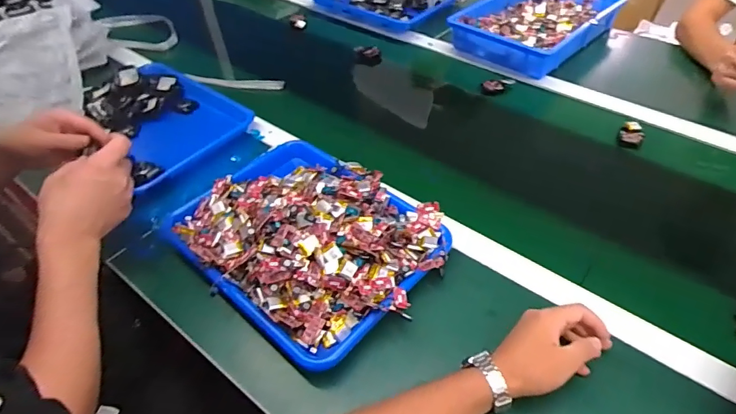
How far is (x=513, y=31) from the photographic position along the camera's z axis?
36.84 inches

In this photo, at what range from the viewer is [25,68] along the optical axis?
0.897 m

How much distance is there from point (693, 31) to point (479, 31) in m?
0.446

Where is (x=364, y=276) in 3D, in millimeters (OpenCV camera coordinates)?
(-3, 81, 524)

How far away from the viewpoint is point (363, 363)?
0.508 metres

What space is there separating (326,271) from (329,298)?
0.031 metres

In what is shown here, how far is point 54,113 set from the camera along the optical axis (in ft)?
1.902

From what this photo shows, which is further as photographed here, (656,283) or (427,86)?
(427,86)

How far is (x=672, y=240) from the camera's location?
1.139 m

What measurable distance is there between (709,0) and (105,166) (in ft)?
3.625

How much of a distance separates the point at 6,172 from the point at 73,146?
102 millimetres

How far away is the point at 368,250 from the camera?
53.1 cm

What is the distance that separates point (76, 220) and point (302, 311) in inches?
9.99

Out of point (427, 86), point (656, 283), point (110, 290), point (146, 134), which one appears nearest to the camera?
point (656, 283)

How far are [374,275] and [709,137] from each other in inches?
26.22

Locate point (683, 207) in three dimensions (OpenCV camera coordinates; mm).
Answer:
(833, 1, 1118)

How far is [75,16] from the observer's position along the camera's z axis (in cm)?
90.3

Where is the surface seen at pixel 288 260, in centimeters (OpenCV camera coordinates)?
(-9.0, 6.2, 52.6)

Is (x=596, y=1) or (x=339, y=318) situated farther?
(x=596, y=1)

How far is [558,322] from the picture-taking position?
43.2 cm

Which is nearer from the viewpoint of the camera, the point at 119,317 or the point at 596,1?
the point at 119,317

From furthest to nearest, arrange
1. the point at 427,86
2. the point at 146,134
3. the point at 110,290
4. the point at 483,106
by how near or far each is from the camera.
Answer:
the point at 483,106, the point at 427,86, the point at 146,134, the point at 110,290

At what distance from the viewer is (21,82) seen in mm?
906
